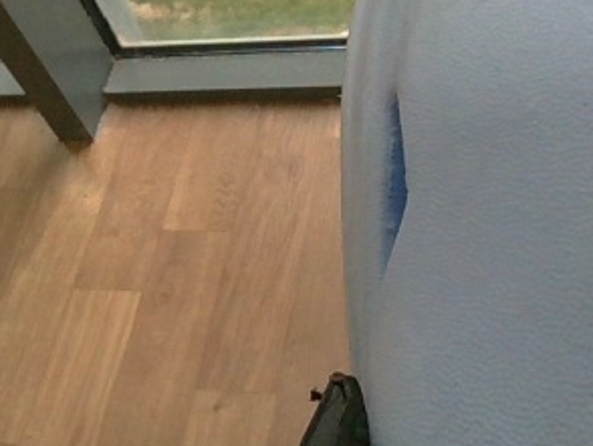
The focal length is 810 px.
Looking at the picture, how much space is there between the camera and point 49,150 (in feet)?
4.046

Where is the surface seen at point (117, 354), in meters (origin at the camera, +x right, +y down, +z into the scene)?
(-0.222, 0.163, 1.001)

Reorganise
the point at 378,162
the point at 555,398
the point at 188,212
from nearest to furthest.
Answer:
the point at 555,398
the point at 378,162
the point at 188,212

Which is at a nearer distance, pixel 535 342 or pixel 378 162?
pixel 535 342

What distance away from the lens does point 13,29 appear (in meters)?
1.022

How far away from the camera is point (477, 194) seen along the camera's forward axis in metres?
0.077

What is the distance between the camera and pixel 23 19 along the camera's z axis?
1.025 meters

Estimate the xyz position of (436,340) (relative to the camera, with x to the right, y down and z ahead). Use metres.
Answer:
(0.013, 0.011, 0.075)

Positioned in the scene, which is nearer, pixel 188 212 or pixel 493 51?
pixel 493 51

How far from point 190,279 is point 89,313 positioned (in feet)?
0.457

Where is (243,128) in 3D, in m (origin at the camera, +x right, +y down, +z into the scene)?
(-0.078, -0.138, 1.173)

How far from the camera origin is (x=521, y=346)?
0.069 metres

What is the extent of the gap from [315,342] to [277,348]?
4.7cm

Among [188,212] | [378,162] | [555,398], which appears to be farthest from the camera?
[188,212]

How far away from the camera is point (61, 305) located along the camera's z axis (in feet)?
3.484

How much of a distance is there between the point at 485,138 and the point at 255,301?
93.5 cm

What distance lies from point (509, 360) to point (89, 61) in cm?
120.0

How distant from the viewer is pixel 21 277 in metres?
1.103

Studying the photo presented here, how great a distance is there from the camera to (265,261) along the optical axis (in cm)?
103.6

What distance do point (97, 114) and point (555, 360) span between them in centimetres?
122.2

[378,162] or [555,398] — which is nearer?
[555,398]

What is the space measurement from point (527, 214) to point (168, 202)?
1.071 metres

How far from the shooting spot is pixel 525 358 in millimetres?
69
